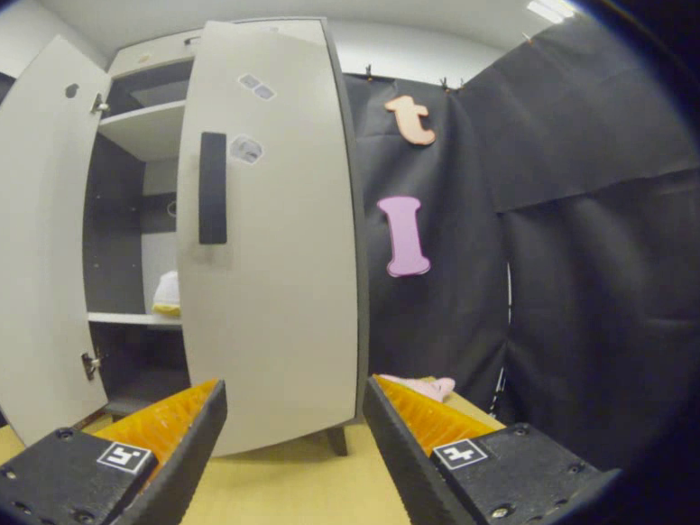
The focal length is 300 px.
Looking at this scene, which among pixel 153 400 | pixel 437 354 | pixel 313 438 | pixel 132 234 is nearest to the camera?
pixel 153 400

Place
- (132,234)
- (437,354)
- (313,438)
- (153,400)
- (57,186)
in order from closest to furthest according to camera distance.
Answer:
(57,186) < (153,400) < (313,438) < (132,234) < (437,354)

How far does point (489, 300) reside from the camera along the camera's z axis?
100.4 cm

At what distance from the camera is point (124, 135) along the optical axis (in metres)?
0.435

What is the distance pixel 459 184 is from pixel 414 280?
0.463 metres

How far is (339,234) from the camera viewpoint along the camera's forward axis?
1.370 ft

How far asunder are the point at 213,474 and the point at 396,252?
0.862m

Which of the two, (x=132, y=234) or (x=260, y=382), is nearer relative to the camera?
(x=260, y=382)

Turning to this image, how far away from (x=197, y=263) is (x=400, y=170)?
86.7cm

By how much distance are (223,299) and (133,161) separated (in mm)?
553

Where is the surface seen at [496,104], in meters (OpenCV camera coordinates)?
(0.644, -0.712, 0.895)

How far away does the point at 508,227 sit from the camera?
98.6cm

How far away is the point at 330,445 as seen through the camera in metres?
0.465

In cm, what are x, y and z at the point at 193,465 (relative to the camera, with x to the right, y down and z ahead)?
(-5.2, 8.6, 7.0)

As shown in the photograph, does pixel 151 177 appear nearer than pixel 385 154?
Yes

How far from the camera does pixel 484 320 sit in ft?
3.287

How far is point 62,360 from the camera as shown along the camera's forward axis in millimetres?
256

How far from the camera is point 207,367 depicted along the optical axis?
33.7 cm

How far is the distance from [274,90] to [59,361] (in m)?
0.614

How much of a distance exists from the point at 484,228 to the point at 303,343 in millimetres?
897

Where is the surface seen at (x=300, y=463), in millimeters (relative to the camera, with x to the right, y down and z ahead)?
(-64, 413, 402)

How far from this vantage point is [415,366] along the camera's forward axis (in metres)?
0.966

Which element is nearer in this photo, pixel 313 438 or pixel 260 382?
pixel 260 382
